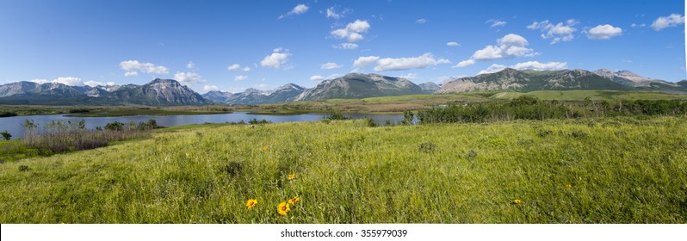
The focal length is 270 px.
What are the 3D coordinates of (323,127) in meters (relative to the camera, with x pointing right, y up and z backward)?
(-1.62, -0.59, -21.34)

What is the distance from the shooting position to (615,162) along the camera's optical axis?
5.50 meters

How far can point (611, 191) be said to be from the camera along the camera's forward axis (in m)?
4.05

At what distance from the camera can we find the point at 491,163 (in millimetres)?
6895

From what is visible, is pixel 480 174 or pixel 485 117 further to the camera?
pixel 485 117

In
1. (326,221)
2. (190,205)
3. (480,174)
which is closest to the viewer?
(326,221)

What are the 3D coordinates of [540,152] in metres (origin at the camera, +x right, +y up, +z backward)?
(5.46, -0.90, -7.38)

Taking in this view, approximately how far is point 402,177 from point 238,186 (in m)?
3.41

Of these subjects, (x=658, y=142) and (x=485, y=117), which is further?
(x=485, y=117)

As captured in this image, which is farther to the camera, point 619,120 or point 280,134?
point 619,120

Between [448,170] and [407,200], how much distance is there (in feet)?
7.61

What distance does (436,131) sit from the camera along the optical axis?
17000mm

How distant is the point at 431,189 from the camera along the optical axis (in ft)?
16.1

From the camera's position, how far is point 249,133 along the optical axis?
19.9 m

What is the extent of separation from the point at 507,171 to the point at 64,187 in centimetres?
1144

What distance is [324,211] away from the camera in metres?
3.97

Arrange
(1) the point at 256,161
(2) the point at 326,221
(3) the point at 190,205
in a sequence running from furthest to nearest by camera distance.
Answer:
(1) the point at 256,161 > (3) the point at 190,205 > (2) the point at 326,221

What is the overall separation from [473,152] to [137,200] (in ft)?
28.5

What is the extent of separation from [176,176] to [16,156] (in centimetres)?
4450

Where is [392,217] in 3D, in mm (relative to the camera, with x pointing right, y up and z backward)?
(683, -1359, -3730)

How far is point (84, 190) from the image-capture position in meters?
6.87

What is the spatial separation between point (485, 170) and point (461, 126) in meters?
14.4

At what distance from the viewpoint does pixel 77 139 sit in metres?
44.3
